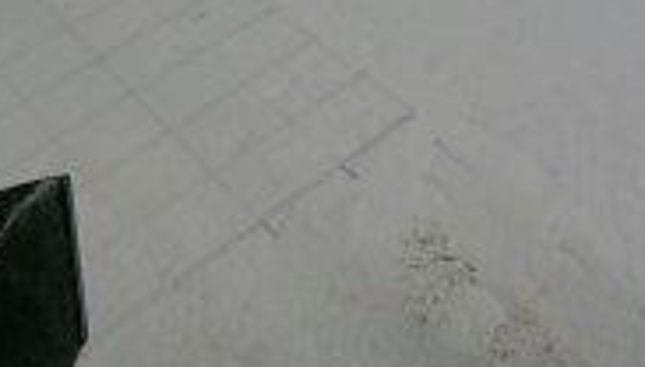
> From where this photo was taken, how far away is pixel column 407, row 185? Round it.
18 centimeters
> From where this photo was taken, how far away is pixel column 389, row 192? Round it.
18 centimeters
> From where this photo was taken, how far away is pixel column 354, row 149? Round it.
19 centimeters
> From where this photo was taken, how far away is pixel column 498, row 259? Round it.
16 centimeters
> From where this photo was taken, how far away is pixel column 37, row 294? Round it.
9 centimeters
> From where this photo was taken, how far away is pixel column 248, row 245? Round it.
17 centimeters
